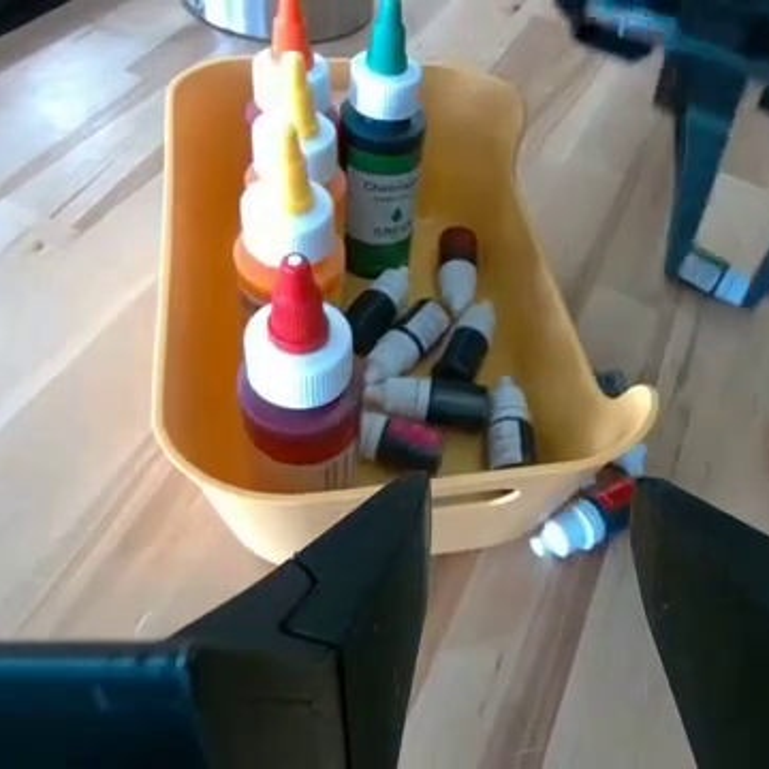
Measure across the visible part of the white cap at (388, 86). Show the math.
True span: about 2.5 cm
Endpoints: (351, 84), (420, 89)
Span in pixels = sqrt((420 - 351)^2 + (89 - 84)^2) = 69 px
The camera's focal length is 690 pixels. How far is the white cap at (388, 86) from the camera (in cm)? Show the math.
Depth = focal length * true span / span in pixels = 690 * 2.5 / 69 = 25.0 cm
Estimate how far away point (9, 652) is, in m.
0.035
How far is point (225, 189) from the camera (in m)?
0.283
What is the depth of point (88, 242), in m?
0.314
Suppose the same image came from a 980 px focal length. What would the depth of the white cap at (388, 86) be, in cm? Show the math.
Depth = focal length * true span / span in pixels = 980 * 2.5 / 69 = 35.5 cm
